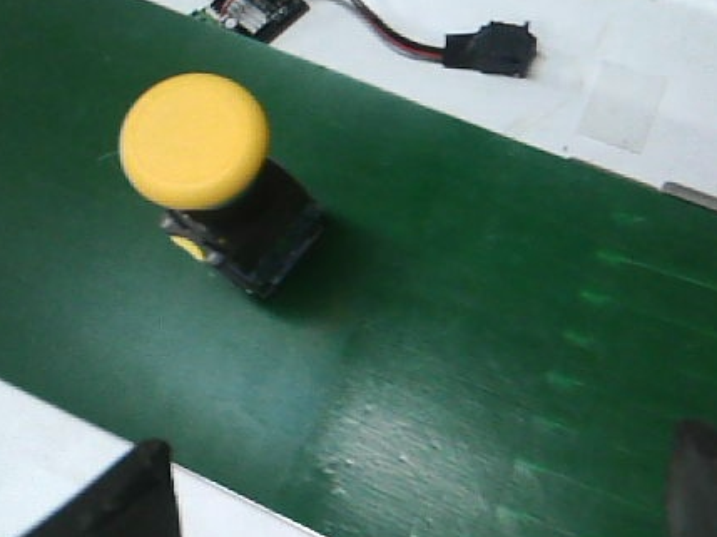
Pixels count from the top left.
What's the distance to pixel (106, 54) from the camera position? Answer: about 314 millimeters
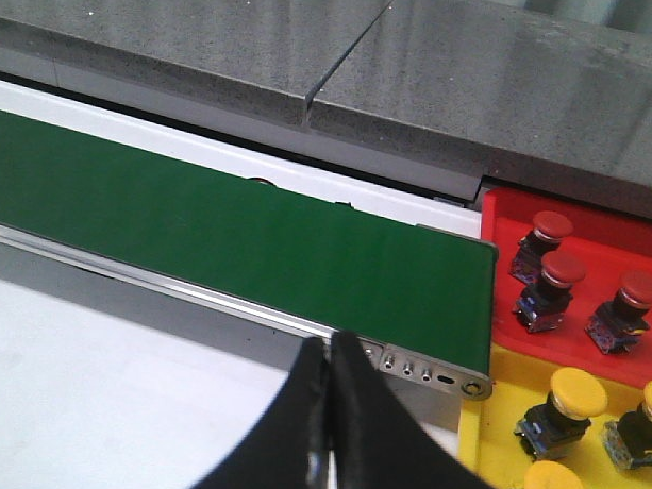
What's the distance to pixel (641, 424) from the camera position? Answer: about 385 millimeters
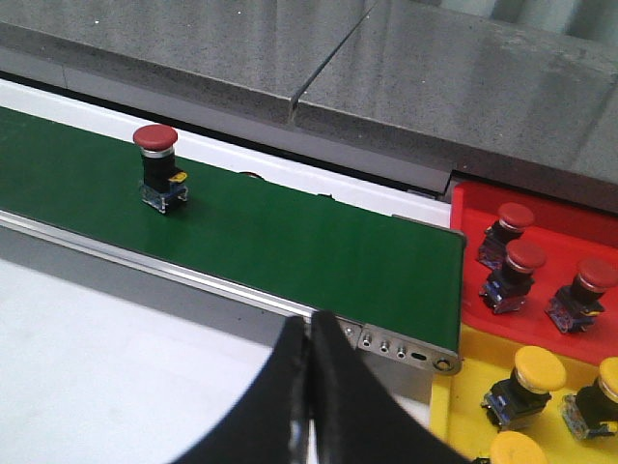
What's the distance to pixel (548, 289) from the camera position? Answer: about 537 millimeters
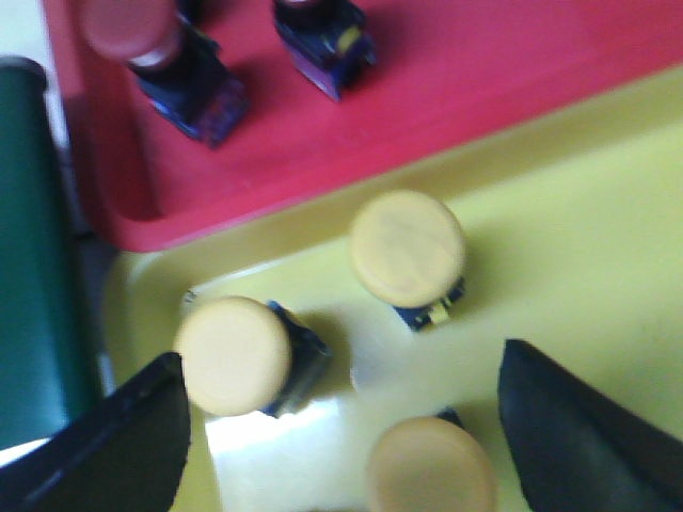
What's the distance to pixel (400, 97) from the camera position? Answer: about 263 millimeters
